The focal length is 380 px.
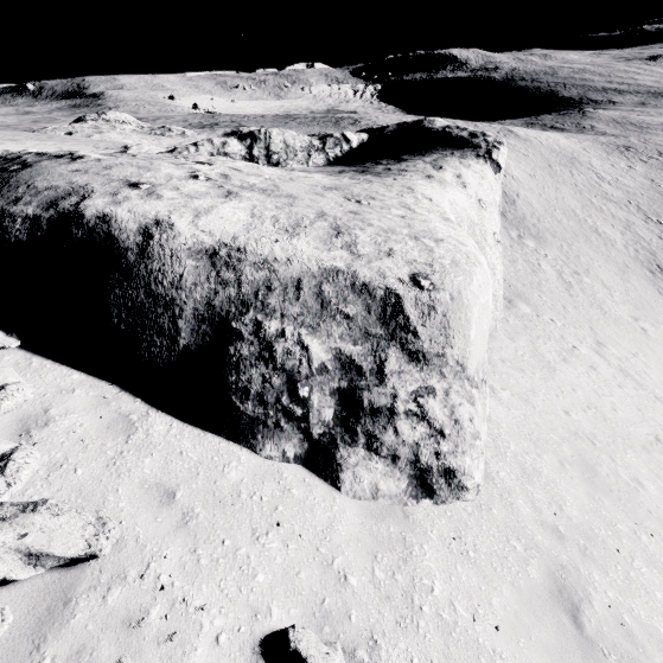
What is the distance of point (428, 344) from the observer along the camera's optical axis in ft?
22.1

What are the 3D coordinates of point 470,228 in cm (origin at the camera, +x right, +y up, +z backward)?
(498, 374, -1366)

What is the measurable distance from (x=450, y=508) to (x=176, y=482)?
419 centimetres

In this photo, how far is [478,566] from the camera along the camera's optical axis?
5.45 meters

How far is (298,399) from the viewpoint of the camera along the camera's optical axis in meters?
6.00

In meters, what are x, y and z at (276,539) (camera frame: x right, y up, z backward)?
(-0.69, -2.58, -4.82)

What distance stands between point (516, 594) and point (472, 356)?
3628 millimetres

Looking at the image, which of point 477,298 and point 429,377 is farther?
point 477,298

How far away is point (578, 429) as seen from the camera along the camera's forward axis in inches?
405

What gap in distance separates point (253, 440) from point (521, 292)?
2111cm

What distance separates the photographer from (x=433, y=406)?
6446 millimetres

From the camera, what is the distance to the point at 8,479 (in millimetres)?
4209

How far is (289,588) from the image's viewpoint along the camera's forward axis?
173 inches

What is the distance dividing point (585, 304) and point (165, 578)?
28.1 meters

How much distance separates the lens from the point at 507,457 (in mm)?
7998

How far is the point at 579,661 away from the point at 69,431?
707 centimetres

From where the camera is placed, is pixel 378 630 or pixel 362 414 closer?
pixel 378 630

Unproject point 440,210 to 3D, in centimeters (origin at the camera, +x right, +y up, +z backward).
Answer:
(341, 381, -1184)

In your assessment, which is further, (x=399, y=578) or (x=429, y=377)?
(x=429, y=377)

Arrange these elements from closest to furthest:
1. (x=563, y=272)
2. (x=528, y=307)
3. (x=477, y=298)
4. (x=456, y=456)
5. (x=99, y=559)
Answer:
1. (x=99, y=559)
2. (x=456, y=456)
3. (x=477, y=298)
4. (x=528, y=307)
5. (x=563, y=272)

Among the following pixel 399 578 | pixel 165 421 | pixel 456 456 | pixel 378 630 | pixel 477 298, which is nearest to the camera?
pixel 378 630

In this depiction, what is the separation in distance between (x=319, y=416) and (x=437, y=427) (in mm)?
1950

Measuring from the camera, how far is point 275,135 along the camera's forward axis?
19.4 m
